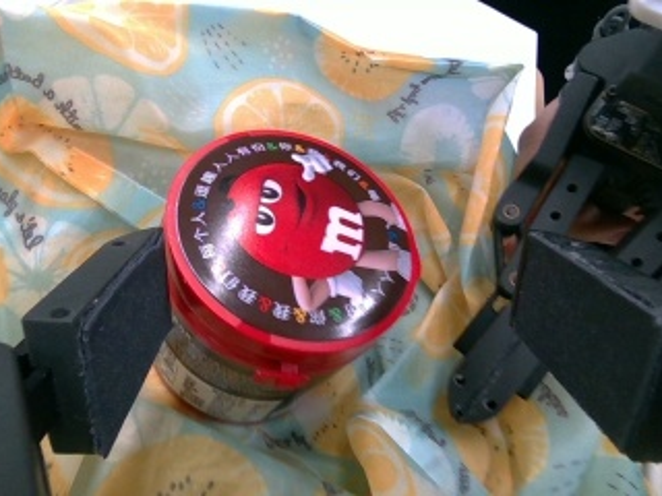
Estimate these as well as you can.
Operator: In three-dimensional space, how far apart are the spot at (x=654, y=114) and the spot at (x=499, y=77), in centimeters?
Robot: around 6.1 centimeters
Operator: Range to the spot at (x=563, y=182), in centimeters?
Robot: around 14.6 centimeters
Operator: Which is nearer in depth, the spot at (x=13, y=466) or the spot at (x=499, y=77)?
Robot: the spot at (x=13, y=466)
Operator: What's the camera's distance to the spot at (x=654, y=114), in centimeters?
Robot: around 13.3 centimeters
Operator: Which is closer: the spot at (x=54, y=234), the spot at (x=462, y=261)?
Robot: the spot at (x=54, y=234)
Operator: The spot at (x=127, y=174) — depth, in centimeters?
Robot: around 14.7 centimeters
